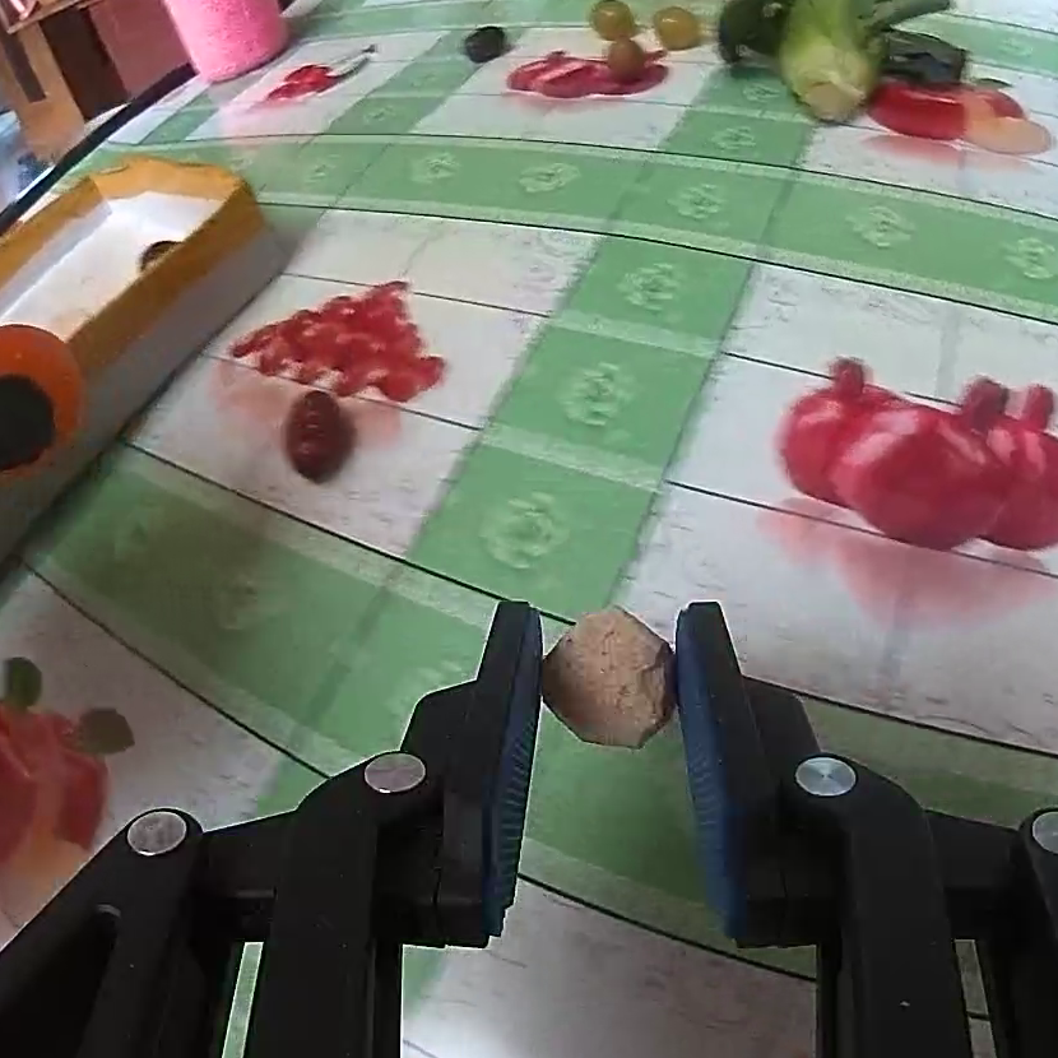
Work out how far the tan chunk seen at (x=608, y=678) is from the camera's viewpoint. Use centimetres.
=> 11.4 cm
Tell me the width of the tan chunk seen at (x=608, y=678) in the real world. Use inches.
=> 0.9 in
